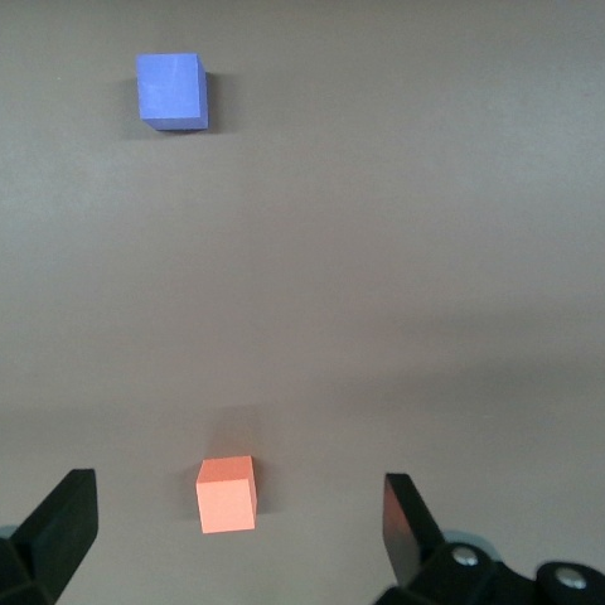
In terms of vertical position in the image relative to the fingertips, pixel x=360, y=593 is further down.
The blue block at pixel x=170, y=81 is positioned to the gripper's left.
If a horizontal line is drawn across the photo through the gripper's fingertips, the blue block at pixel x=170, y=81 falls above it.
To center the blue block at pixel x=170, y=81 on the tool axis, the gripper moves 8.9 cm to the left and 24.0 cm up.
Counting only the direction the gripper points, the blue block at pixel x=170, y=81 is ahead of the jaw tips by 34.0 cm.
